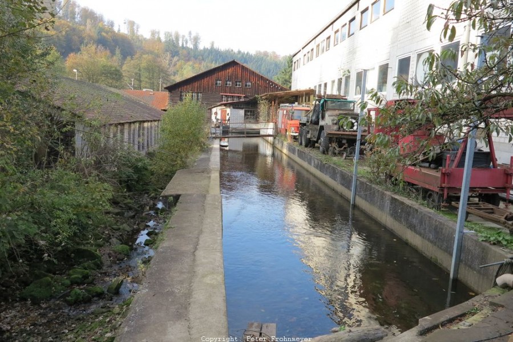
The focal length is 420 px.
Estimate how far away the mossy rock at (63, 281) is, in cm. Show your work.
Endpoints: (54, 277), (70, 283)
Real span ≈ 27.4 cm
Span in the image = √((70 − 54)² + (283 − 277)²) = 17 px
Depth = focal length × real span / span in the image = 420 × 27.4 / 17 = 676.9 cm
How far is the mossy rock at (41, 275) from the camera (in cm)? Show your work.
Endpoints: (32, 277), (52, 275)
Real span ≈ 29.4 cm
Span in the image = √((52 − 32)² + (277 − 275)²) = 20 px
Depth = focal length × real span / span in the image = 420 × 29.4 / 20 = 617.4 cm
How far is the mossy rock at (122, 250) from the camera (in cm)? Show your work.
Endpoints: (112, 247), (129, 252)
Real span ≈ 34.3 cm
Span in the image = √((129 − 112)² + (252 − 247)²) = 18 px
Depth = focal length × real span / span in the image = 420 × 34.3 / 18 = 800.3 cm
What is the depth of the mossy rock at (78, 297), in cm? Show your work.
Endpoints: (65, 300), (92, 296)
Real span ≈ 38.4 cm
Span in the image = √((92 − 65)² + (300 − 296)²) = 27 px
Depth = focal length × real span / span in the image = 420 × 38.4 / 27 = 597.3 cm
